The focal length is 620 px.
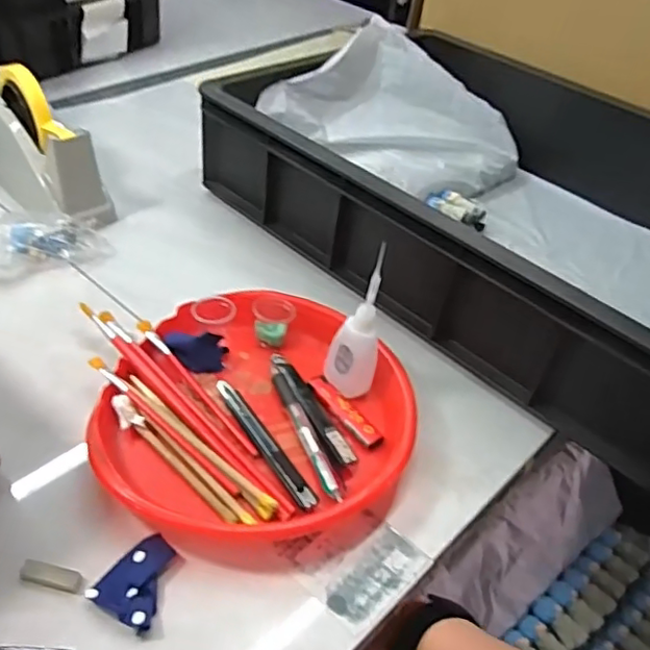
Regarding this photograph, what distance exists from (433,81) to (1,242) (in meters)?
0.566

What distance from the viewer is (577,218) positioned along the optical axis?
807mm

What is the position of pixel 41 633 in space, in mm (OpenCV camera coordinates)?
(-172, 189, 348)

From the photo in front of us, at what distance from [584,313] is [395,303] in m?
0.171

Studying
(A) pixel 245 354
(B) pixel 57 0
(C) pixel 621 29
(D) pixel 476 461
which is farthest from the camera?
(B) pixel 57 0

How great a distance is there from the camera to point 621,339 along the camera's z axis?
455 millimetres

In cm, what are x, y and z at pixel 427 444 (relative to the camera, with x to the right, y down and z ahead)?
(8.1, 10.1, 50.6)

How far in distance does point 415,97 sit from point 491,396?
45.1 centimetres

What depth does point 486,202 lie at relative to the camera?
79.6cm

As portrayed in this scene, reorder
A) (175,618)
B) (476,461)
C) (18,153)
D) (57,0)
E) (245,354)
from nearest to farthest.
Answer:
(175,618) → (476,461) → (245,354) → (18,153) → (57,0)

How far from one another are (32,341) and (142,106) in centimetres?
52.1

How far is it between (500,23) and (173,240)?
20.97 inches

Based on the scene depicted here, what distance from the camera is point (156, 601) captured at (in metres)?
0.372

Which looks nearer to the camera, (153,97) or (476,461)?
(476,461)

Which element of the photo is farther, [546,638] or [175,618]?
[546,638]

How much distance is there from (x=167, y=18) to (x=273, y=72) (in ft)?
1.773

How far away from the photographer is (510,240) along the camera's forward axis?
726 mm

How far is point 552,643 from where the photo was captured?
60.0 cm

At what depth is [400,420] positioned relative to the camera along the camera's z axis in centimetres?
48.7

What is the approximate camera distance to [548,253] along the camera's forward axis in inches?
28.48

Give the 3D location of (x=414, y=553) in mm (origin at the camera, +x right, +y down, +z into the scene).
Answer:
(61, 163, 425)

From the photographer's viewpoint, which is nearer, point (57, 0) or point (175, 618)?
point (175, 618)

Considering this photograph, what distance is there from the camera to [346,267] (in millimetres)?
633
